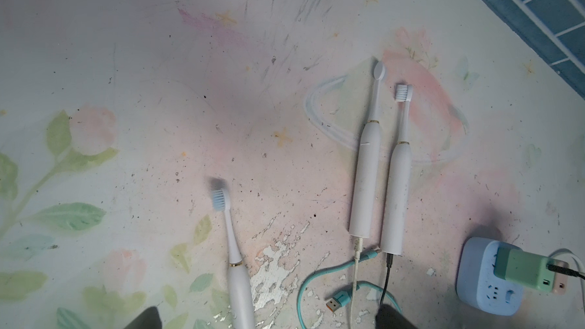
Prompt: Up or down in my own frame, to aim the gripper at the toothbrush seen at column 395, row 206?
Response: Down.

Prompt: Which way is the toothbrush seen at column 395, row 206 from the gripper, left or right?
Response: Right!

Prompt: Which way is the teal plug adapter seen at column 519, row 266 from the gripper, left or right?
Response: Right!

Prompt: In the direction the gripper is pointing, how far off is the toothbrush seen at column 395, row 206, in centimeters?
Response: Roughly 17.5 centimeters.

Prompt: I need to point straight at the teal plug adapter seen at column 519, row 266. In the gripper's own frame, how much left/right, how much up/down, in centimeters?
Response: Right by 32.9 centimeters, down by 12.8 centimeters.

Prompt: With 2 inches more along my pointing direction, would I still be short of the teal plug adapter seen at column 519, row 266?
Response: yes

